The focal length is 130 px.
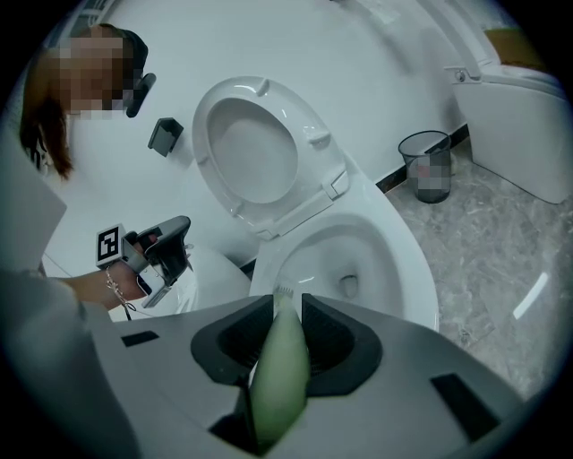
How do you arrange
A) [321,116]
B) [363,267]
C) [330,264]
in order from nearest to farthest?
[363,267]
[330,264]
[321,116]

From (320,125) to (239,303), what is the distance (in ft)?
1.097

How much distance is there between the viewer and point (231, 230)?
894mm

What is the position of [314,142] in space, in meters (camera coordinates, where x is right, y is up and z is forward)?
(0.059, 0.193, 0.267)

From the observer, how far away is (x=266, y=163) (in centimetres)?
36.0

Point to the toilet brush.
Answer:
(279,359)

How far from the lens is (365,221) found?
0.232m

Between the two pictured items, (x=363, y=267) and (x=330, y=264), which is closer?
(x=363, y=267)

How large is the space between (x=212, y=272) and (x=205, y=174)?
0.505 metres

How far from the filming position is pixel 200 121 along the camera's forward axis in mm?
277

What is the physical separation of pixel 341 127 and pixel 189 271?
39.81 inches

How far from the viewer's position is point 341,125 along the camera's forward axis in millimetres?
505

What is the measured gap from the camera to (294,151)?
0.322m

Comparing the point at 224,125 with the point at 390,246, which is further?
the point at 224,125

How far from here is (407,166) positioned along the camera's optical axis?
0.467 m

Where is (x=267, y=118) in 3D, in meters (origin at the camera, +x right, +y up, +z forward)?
(-0.053, 0.280, 0.283)

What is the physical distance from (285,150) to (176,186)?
777mm

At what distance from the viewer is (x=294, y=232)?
0.372 metres
